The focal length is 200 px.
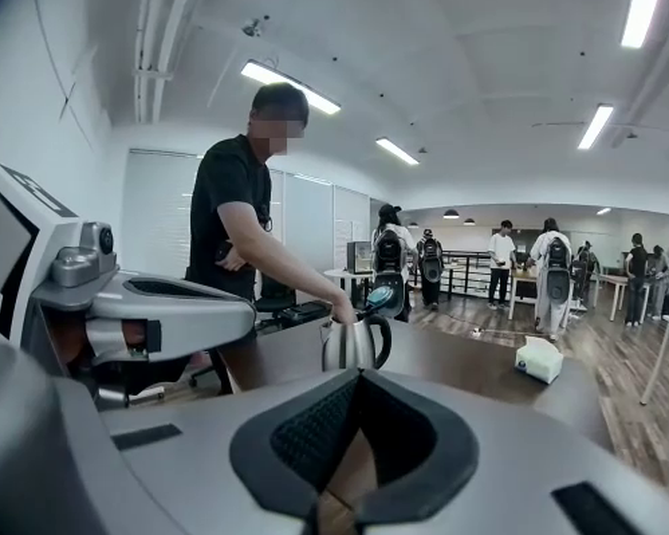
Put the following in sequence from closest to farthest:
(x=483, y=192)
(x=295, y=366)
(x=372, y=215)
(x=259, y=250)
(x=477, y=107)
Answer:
(x=259, y=250) < (x=295, y=366) < (x=477, y=107) < (x=483, y=192) < (x=372, y=215)

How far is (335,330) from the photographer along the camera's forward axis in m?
0.511

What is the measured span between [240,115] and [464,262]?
17.897ft

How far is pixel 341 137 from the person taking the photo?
3892mm

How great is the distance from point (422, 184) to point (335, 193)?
2.435 m

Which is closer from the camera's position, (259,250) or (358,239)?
(259,250)

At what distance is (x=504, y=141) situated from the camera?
9.997 feet

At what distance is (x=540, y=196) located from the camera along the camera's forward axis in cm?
274.0

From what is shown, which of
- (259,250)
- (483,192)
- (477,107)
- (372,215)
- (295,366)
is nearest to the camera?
(259,250)

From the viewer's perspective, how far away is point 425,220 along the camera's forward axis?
574.9 centimetres

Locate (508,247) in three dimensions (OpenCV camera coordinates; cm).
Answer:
(352.4, -45.0, 322.5)

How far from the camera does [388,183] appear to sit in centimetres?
514.7

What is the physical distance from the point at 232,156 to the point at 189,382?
2031 mm

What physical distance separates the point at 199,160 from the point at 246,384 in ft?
9.804

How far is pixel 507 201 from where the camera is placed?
329.6 cm

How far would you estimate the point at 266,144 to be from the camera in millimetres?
733

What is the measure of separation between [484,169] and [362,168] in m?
2.803

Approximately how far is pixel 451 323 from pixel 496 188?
3.222 meters

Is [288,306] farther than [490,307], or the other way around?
[490,307]

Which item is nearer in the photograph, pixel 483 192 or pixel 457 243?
pixel 483 192

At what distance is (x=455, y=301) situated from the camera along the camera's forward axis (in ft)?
12.702

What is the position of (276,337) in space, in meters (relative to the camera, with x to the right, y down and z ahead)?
(-0.266, 0.313, 0.888)

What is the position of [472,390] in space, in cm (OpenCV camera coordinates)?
(38.5, 35.6, 43.8)
